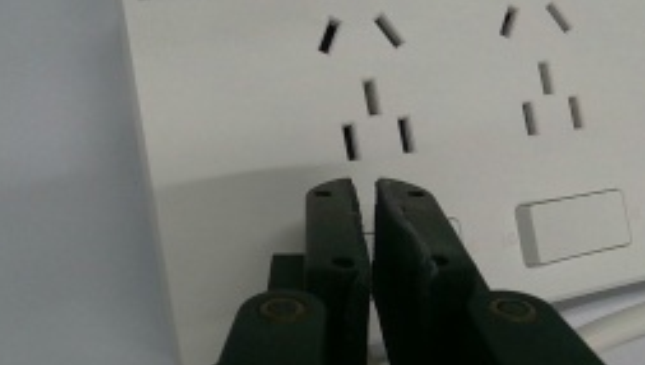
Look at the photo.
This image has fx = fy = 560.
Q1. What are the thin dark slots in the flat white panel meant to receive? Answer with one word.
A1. Plugs

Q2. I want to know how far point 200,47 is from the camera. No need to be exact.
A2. Approx. 115 millimetres.

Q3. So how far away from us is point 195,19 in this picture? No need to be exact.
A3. Approx. 116 millimetres.

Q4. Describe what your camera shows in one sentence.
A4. My dark gripper jaws are in front of a white power strip with groups of slotted outlets and a rectangular switch, and part of a pale cable is visible at the lower right.

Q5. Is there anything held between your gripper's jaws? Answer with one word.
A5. No

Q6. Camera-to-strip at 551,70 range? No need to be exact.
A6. Approx. 133 millimetres.

